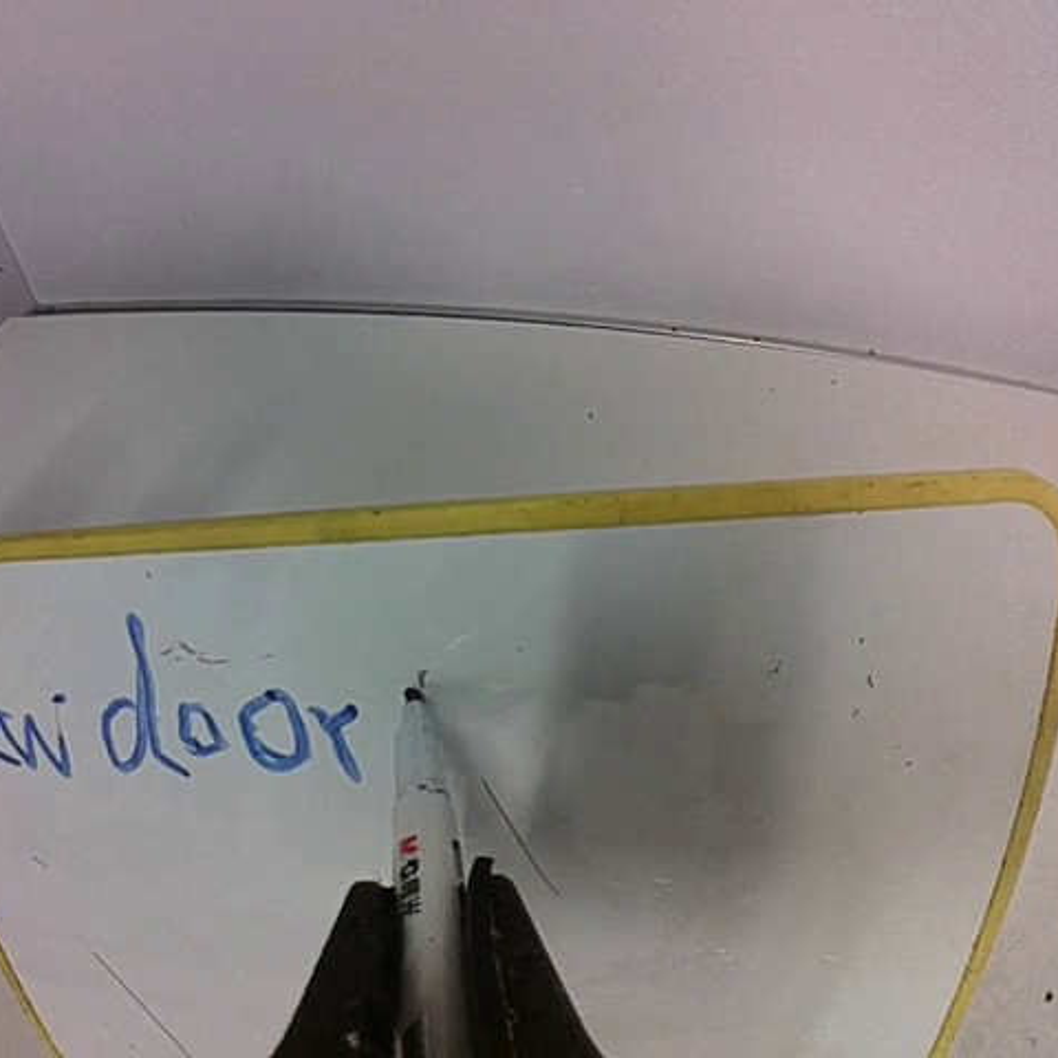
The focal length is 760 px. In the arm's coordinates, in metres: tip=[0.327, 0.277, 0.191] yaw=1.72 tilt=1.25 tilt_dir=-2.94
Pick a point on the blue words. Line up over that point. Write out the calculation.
Blue words: at (146, 728)
Where the gripper would land: (520, 1054)
Gap right in the picture ≈ -0.073 m
Gap up in the picture ≈ 0.055 m
Picture right, in the arm's axes = (cos(yaw), sin(yaw)) = (cos(1.72), sin(1.72)) = (-0.149, 0.989)
Picture up, in the arm's axes = (-sin(yaw), cos(yaw)) = (-0.989, -0.149)
Move = gap right × picture right + gap up × picture up = -0.073 × (-0.149, 0.989) + 0.055 × (-0.989, -0.149) = (-0.044, -0.080) m
Goal = tip + move = (0.327, 0.277) + (-0.044, -0.080) = (0.283, 0.197) m
Distance to move = √((-0.044)² + (-0.080)²) = 0.091 m
Lined up before the move (within 0.02 m)? 0.091 ≥ 0.02, so no
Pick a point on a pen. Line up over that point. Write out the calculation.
Pen: at (424, 838)
Where the gripper would land: (520, 1054)
Gap right in the picture ≈ -0.002 m
Gap up in the picture ≈ 0.011 m
Picture right, in the arm's axes = (cos(yaw), sin(yaw)) = (cos(1.72), sin(1.72)) = (-0.149, 0.989)
Picture up, in the arm's axes = (-sin(yaw), cos(yaw)) = (-0.989, -0.149)
Move = gap right × picture right + gap up × picture up = -0.002 × (-0.149, 0.989) + 0.011 × (-0.989, -0.149) = (-0.011, -0.004) m
Goal = tip + move = (0.327, 0.277) + (-0.011, -0.004) = (0.316, 0.273) m
Distance to move = √((-0.011)² + (-0.004)²) = 0.012 m
Lined up before the move (within 0.02 m)? 0.012 < 0.02, so yes
